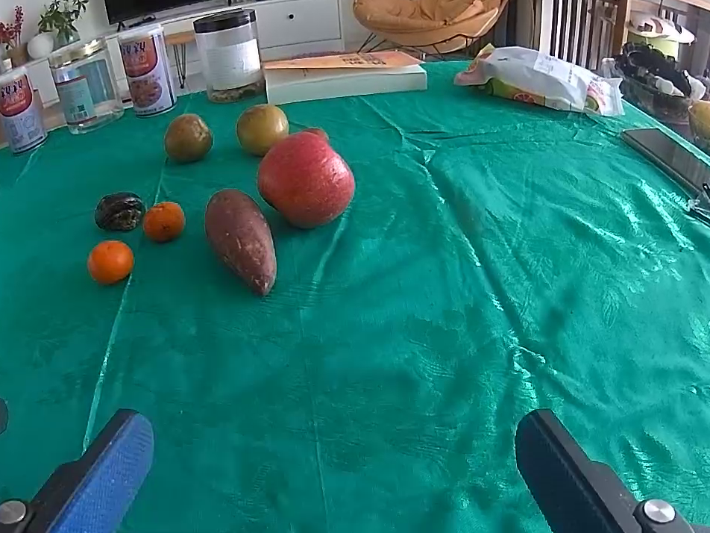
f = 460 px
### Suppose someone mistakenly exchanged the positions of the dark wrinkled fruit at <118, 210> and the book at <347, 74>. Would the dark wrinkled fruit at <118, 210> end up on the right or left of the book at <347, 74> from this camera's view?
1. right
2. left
1. right

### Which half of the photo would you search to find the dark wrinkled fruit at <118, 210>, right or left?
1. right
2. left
2. left

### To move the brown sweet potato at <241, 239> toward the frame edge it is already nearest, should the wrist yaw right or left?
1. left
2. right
2. right

